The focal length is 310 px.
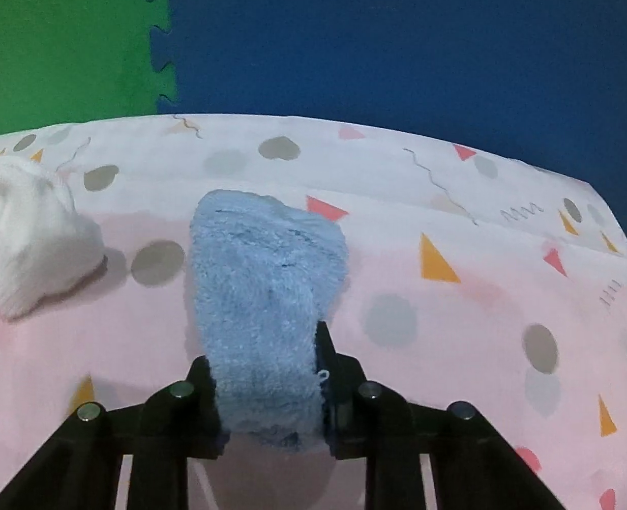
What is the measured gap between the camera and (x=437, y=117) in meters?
0.260

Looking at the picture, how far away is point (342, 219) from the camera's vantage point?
0.606 feet

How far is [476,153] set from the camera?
0.861ft

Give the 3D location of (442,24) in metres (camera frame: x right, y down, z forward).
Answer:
(0.117, -0.191, 0.194)

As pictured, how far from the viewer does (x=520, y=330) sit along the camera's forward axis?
15.0 cm

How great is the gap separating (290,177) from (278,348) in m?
0.135

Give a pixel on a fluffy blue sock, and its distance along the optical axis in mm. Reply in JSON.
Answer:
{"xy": [265, 282], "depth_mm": 111}

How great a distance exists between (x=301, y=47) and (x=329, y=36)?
25 millimetres

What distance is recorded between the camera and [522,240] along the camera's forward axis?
0.657 ft

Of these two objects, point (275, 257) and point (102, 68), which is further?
point (102, 68)

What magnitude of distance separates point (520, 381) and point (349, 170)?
17.6 centimetres

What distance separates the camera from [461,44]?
0.206 metres

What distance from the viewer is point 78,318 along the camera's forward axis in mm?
121

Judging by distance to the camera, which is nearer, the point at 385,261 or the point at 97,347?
the point at 97,347

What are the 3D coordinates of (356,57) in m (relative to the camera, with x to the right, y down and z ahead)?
(0.041, -0.165, 0.224)

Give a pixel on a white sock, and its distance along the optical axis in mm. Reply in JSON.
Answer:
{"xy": [31, 236], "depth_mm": 93}

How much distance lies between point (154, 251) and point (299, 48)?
19.9 cm

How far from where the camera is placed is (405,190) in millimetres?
212

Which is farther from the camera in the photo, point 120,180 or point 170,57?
point 170,57
